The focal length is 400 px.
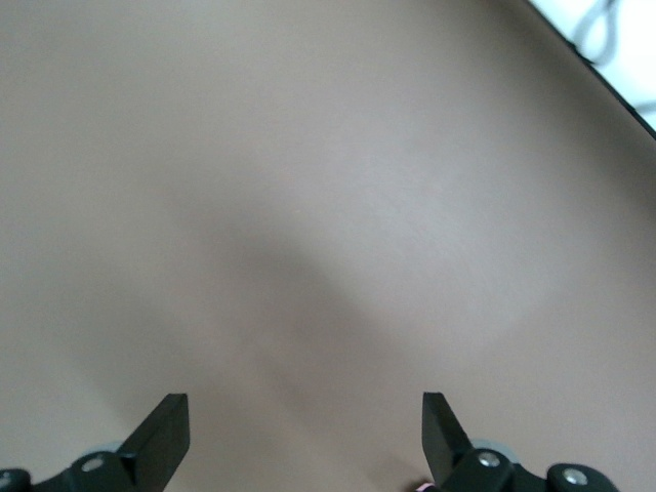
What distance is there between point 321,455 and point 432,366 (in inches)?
6.92

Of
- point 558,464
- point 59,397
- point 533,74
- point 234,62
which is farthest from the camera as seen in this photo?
point 59,397

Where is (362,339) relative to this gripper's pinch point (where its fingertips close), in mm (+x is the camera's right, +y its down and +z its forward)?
(47, 45, 311)

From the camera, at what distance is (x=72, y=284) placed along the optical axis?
508mm

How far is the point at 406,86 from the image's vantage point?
457mm

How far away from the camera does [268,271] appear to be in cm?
48.3

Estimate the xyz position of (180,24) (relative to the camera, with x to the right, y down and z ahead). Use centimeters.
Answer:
(-18.3, -27.6, 47.9)

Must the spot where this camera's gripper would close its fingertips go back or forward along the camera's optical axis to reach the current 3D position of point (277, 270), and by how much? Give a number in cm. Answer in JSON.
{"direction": "forward", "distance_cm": 31.8}

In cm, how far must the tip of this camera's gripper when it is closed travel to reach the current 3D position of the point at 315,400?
34.2

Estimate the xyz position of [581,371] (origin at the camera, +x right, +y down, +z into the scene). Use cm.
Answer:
(28.7, 13.9, 45.2)

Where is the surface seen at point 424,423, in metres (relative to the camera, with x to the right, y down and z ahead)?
(0.036, 0.067, 0.153)

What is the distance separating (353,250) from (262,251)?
0.109m

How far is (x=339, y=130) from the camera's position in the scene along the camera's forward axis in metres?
0.467

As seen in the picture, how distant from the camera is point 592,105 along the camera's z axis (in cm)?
43.7

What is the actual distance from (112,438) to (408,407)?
0.382 m

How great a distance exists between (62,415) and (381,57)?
607 millimetres

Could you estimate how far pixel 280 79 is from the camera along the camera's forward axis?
1.544 feet

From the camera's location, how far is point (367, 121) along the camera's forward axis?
46.3 centimetres

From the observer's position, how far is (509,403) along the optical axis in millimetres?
461

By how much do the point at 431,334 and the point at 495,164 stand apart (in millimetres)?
210

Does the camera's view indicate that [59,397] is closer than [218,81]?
No

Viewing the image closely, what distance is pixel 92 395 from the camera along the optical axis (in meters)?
0.512

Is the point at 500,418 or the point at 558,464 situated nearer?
the point at 558,464

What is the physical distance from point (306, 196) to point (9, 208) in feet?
1.281

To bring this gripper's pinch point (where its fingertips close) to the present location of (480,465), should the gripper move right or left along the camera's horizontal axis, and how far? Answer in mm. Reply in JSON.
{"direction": "right", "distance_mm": 48}

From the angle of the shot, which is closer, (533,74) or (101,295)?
(533,74)

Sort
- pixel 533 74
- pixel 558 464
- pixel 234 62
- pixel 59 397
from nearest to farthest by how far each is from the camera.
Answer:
pixel 558 464 < pixel 533 74 < pixel 234 62 < pixel 59 397
